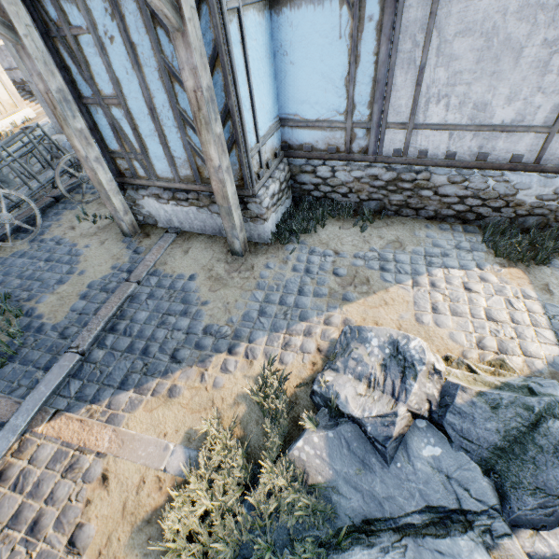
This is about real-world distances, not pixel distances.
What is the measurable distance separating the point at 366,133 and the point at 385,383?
168 inches

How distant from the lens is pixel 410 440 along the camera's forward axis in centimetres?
289

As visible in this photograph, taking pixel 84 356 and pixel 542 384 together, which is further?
pixel 84 356

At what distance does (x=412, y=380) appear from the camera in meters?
3.04

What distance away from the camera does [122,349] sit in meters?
4.41

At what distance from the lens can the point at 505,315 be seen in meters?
4.18

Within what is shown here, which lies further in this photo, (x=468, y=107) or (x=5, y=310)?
(x=5, y=310)

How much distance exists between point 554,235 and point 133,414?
6.84 m

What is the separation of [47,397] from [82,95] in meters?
4.67

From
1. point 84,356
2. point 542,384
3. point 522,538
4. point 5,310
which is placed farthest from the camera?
point 5,310

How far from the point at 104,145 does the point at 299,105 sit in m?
3.64

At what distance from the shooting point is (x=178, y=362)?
13.7 ft

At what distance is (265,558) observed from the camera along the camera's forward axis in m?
2.49

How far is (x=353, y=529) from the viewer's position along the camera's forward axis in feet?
8.64

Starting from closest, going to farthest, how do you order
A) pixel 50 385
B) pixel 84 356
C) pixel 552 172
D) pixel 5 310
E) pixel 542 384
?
1. pixel 542 384
2. pixel 50 385
3. pixel 84 356
4. pixel 552 172
5. pixel 5 310

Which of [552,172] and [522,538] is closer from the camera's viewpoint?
[522,538]

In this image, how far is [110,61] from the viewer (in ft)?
14.1

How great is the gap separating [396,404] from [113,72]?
5.82 meters

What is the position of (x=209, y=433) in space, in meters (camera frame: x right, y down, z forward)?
(-0.77, 1.69, 3.32)

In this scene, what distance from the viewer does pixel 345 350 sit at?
150 inches

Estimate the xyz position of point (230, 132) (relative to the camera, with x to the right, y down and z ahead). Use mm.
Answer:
(-746, -2222, 4452)

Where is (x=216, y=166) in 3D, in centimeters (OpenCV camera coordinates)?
(-91, -165, 432)

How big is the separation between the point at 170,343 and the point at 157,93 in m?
3.72
